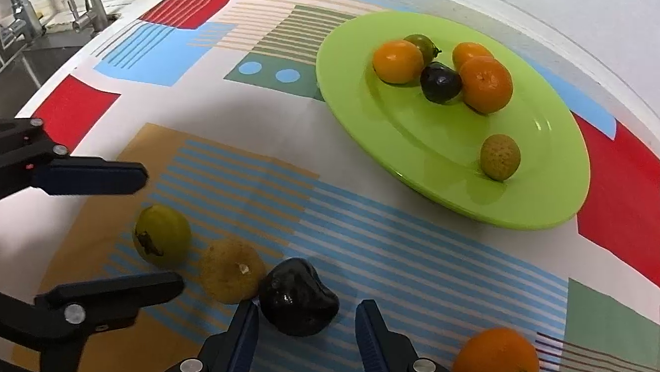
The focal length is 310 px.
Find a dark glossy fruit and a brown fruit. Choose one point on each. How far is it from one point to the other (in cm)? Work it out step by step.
Dark glossy fruit: pixel (295, 300), depth ~ 10.8 cm
Brown fruit: pixel (231, 266), depth ~ 11.6 cm
Gap in the image plane ~ 2.7 cm
Depth gap = 11.6 - 10.8 = 0.8 cm
Total distance = sqrt(gap in the image plane**2 + depth gap**2) = sqrt(2.7**2 + 0.8**2) = 2.8 cm
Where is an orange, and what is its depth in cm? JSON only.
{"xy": [496, 354], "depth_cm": 9.4}
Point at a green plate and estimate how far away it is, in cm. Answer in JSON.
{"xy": [430, 144], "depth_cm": 16.8}
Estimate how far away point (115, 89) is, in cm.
19.9
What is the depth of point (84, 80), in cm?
19.8
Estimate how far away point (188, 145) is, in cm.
17.0
